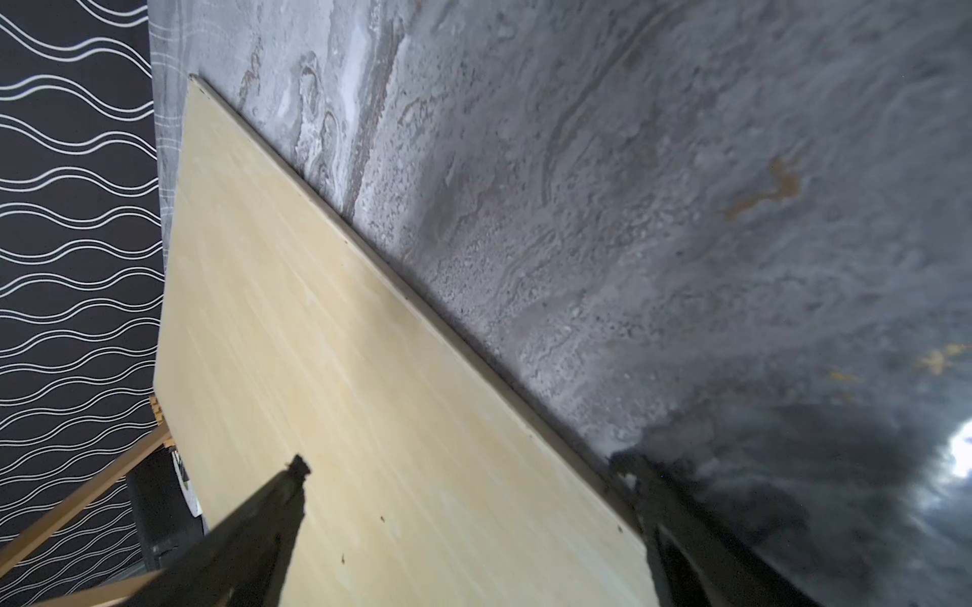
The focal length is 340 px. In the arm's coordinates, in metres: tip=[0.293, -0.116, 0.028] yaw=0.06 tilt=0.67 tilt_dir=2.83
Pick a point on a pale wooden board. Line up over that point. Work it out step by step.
Pale wooden board: at (309, 359)
Spot straight below the gripper: (509, 451)
Gap right in the picture ≈ -0.120 m
Gap up in the picture ≈ -0.001 m
Picture right, in the arm's axes = (cos(yaw), sin(yaw)) = (cos(0.06), sin(0.06)) = (0.998, 0.060)
Picture up, in the arm's axes = (-sin(yaw), cos(yaw)) = (-0.060, 0.998)
Move = gap right * picture right + gap up * picture up = -0.120 * (0.998, 0.060) + (-0.001) * (-0.060, 0.998) = (-0.120, -0.008) m
Target = tip + move = (0.293, -0.116) + (-0.120, -0.008) = (0.173, -0.124) m
Length of the move = sqrt((-0.120)^2 + (-0.008)^2) = 0.120 m
Lined up to begin with (within 0.02 m)? 0.120 >= 0.02, so no
